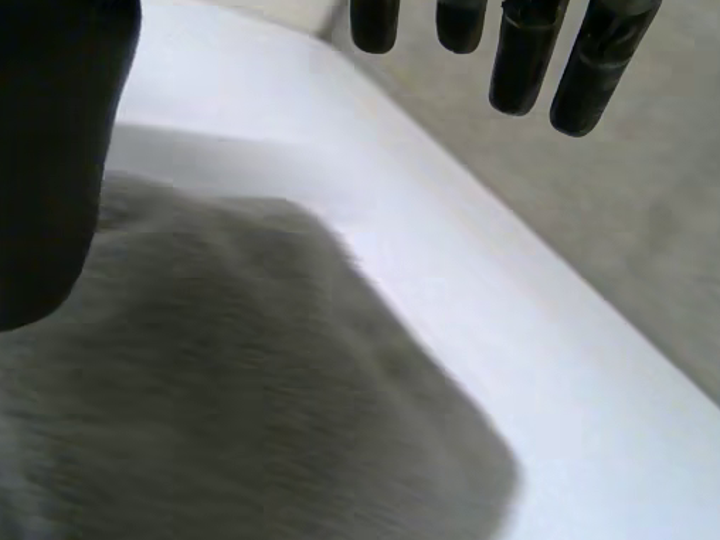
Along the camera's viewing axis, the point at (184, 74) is 502 mm out.
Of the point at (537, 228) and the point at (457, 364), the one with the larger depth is the point at (537, 228).
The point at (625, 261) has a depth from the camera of 648 mm.
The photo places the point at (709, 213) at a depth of 591 mm.
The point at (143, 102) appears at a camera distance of 422 mm.
